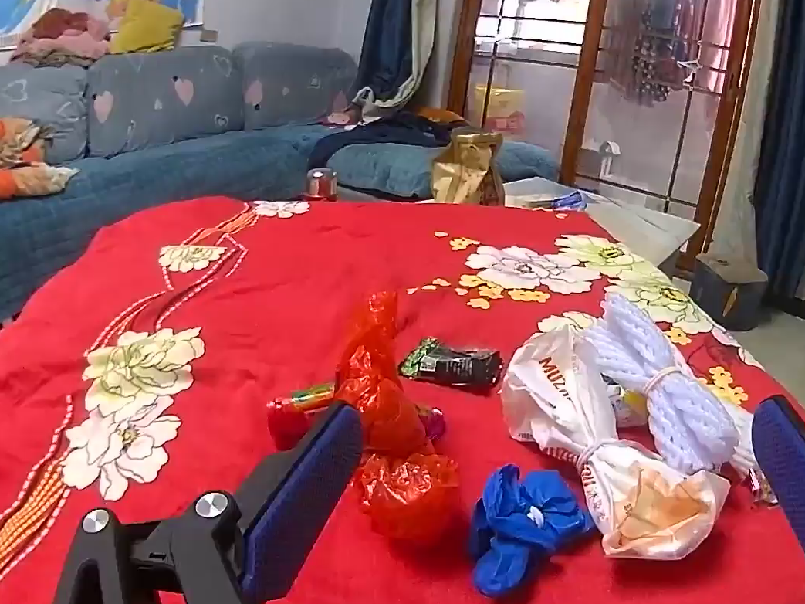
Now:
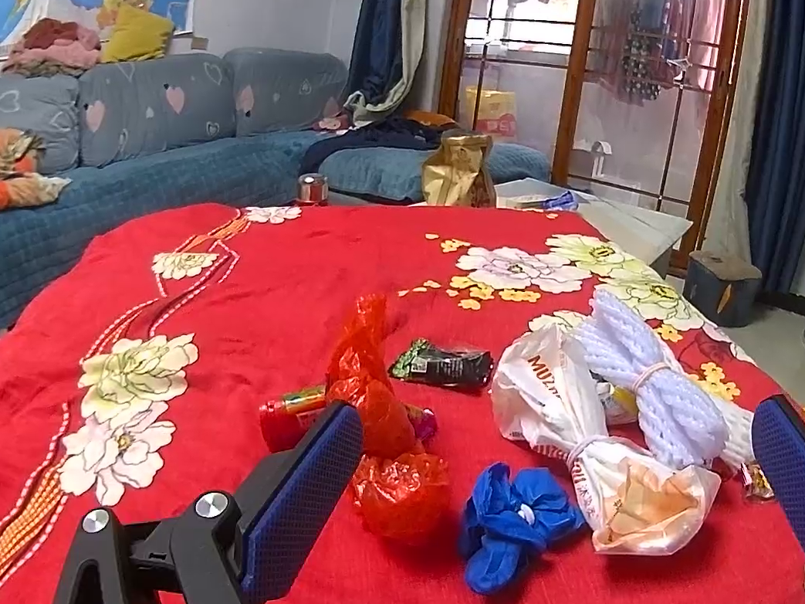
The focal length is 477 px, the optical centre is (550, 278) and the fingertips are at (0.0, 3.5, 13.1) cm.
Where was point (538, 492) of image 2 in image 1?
[547, 494]
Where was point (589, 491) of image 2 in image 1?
[599, 494]
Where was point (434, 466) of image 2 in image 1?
[445, 467]
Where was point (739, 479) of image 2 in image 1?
[746, 484]
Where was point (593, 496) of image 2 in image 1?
[603, 499]
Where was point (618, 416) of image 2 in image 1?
[627, 419]
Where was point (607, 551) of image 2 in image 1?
[617, 554]
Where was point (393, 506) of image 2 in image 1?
[403, 507]
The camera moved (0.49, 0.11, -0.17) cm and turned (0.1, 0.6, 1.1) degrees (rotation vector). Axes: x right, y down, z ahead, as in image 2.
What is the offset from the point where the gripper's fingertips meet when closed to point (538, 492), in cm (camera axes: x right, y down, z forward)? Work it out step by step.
In image 1: (547, 494)
Lens distortion: small
Without the rotation = (547, 494) rotated by (-0.1, -0.6, -1.1) degrees = (546, 495)
Disparity in x = 546 - 538 = 8 px, too small to triangulate
Depth by eye: about 24.2 cm
Right of the camera: about -0.6 cm
Down from the camera: about 11.7 cm
From the fingertips = (right, down, depth) - fingertips = (-0.6, 11.7, 24.2) - (0.0, 3.5, 13.1) = (-0.6, 8.2, 11.1) cm
Between the fingers? no
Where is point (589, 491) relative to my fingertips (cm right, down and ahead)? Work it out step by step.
In image 1: (599, 494)
Lens distortion: too large to triangulate
Depth by eye: about 24.2 cm
Right of the camera: about 2.2 cm
Down from the camera: about 11.7 cm
From the fingertips = (right, down, depth) - fingertips = (2.2, 11.7, 24.2) - (0.0, 3.5, 13.1) = (2.2, 8.2, 11.1) cm
Between the fingers? no
